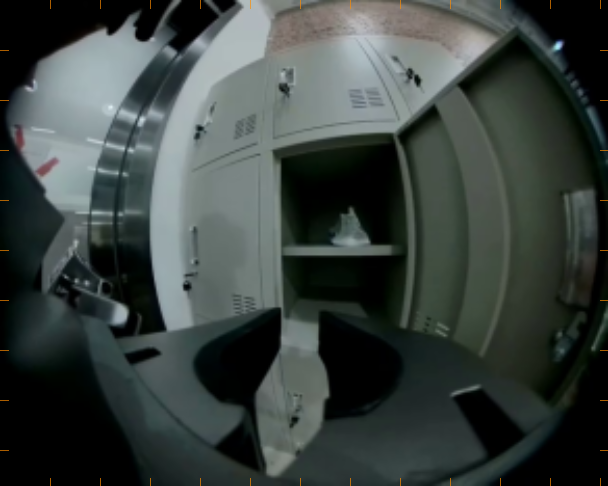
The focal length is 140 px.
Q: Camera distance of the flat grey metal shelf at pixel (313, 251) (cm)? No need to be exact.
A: 31
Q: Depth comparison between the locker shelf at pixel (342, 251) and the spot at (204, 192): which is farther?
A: spot at (204, 192)
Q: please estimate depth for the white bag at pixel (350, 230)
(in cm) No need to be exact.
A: 32
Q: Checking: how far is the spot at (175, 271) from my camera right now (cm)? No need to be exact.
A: 37
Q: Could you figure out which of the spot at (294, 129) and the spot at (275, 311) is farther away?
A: spot at (294, 129)
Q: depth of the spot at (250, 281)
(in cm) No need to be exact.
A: 30
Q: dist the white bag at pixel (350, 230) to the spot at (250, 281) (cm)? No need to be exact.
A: 25
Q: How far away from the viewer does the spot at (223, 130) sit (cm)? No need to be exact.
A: 32
